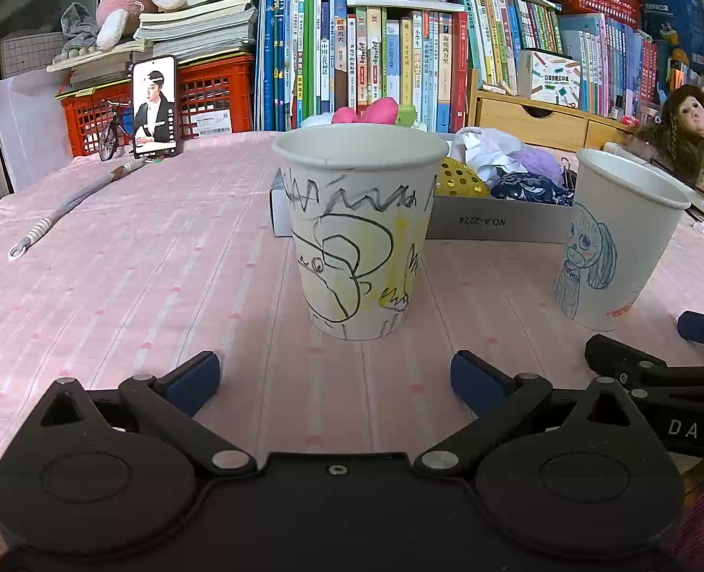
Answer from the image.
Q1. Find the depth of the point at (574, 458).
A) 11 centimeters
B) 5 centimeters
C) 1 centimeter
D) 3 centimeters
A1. B

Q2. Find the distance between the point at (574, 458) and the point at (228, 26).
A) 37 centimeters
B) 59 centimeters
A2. B

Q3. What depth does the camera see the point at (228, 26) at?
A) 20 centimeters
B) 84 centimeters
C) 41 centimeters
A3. C

